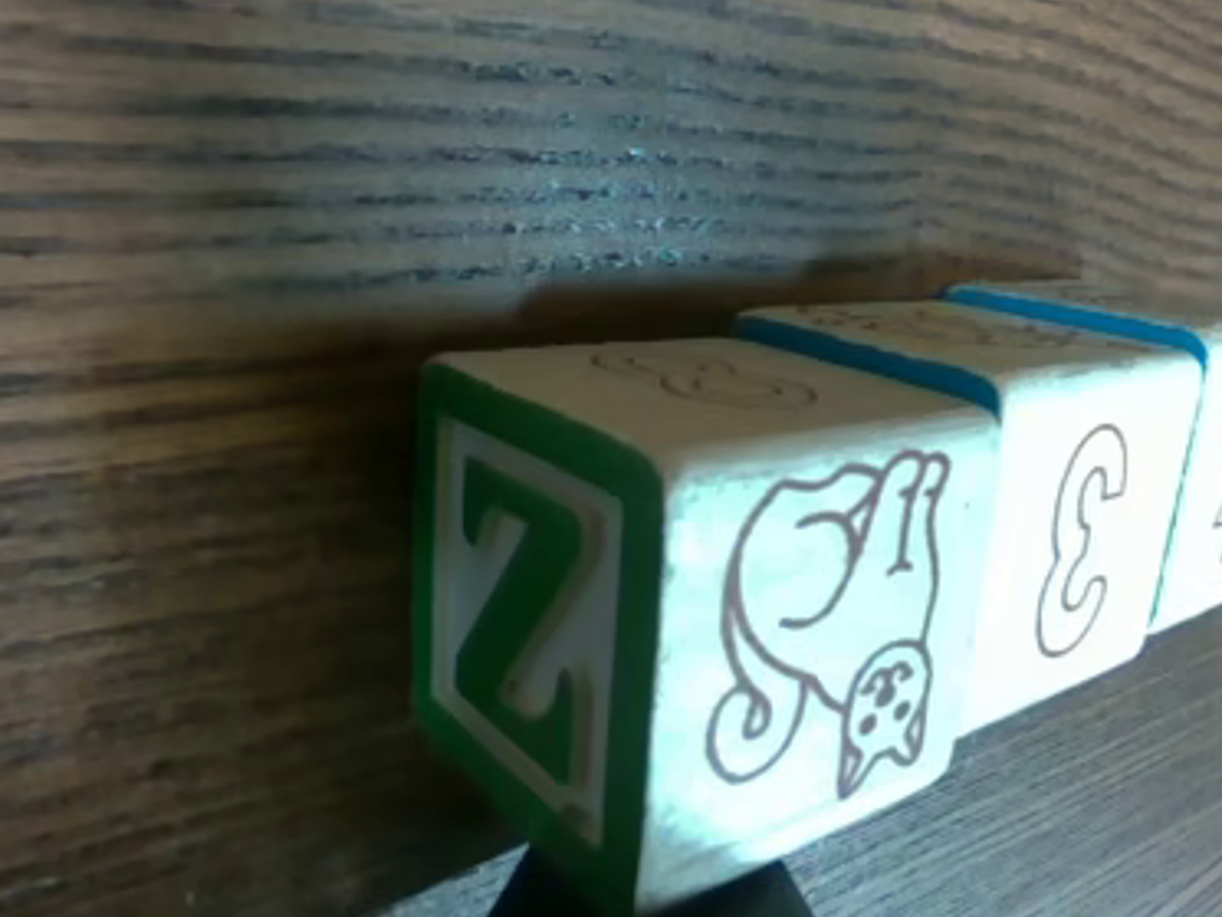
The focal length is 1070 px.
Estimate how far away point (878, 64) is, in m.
0.10
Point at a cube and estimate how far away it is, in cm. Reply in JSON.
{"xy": [707, 497], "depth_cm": 5.7}
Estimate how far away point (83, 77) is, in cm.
6.2
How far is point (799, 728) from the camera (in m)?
0.07
